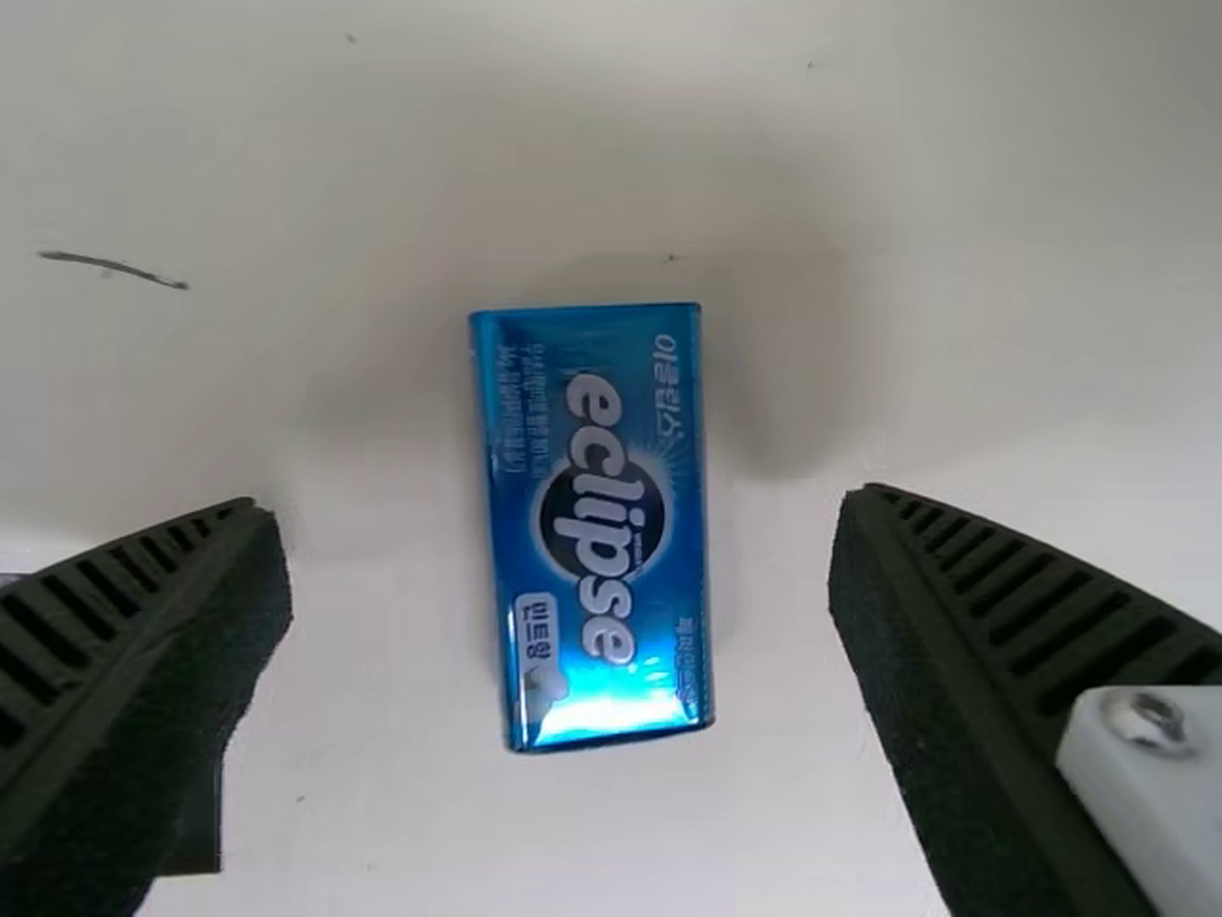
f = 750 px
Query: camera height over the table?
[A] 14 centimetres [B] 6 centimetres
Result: A
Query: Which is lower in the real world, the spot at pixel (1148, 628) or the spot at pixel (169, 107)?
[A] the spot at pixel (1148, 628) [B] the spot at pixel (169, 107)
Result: B
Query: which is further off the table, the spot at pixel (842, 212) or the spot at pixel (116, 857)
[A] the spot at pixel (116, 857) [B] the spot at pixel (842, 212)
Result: A
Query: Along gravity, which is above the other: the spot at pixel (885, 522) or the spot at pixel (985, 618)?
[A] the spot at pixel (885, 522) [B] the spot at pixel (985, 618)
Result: B
